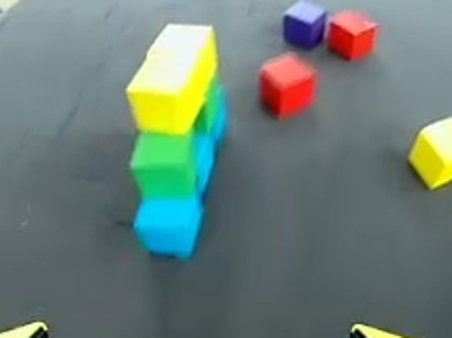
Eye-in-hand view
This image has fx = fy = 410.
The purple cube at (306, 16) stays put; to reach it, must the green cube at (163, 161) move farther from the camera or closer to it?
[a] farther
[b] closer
[a]
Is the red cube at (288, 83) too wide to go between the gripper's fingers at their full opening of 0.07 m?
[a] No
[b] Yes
[a]
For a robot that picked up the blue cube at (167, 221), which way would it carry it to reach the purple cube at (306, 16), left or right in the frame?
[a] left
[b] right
[b]
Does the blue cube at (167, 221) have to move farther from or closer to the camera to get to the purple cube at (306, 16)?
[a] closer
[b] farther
[b]
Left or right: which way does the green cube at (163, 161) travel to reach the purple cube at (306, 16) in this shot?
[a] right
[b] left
[a]
